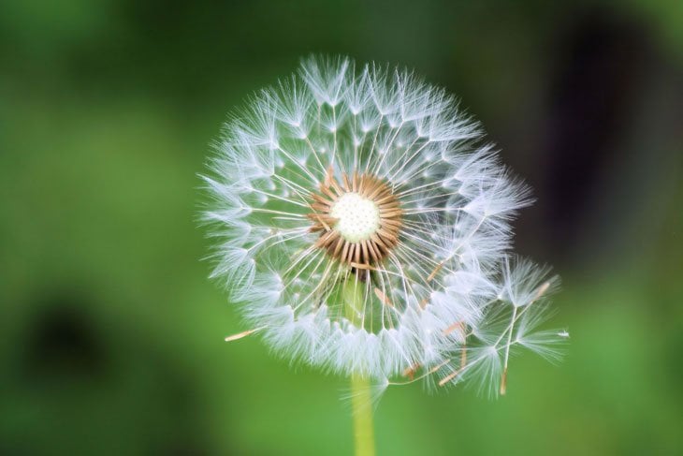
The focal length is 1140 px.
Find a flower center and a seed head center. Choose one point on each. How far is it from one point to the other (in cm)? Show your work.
Flower center: at (356, 218), depth ≈ 14.7 cm
Seed head center: at (356, 217), depth ≈ 14.7 cm
Offset in the image plane ≈ 0.0 cm
Depth offset = 14.7 - 14.7 = 0.0 cm
Total distance = √(offset in the image plane² + depth offset²) = √(0.0² + 0.0²) = 0.0 cm
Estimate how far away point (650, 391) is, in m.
0.196
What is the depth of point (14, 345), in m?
0.191
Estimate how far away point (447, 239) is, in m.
0.155
